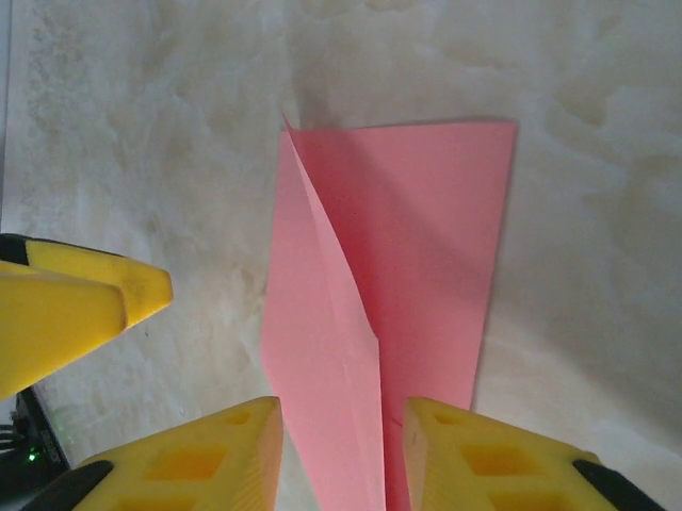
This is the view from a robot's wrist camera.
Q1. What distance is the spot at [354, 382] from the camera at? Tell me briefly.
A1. Looks like 15.3 cm.

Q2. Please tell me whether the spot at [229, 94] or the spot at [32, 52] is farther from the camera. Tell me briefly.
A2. The spot at [32, 52] is the more distant one.

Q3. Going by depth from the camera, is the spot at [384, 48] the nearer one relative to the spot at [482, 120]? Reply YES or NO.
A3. NO

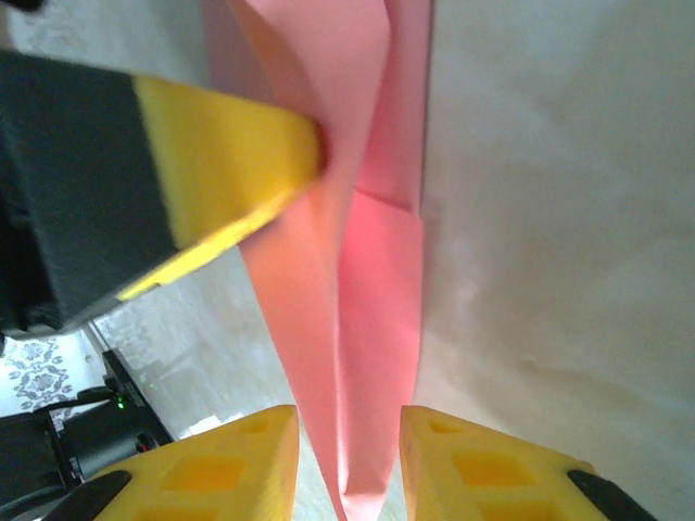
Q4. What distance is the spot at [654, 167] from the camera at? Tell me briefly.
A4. Looks like 6.1 cm.

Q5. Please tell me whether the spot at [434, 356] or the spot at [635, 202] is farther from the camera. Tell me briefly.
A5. The spot at [434, 356] is the more distant one.

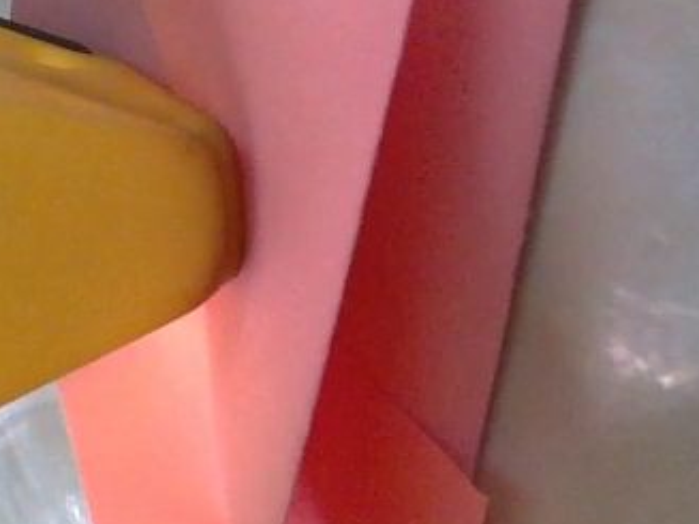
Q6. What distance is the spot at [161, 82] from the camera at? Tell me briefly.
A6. Looks like 9.1 cm.

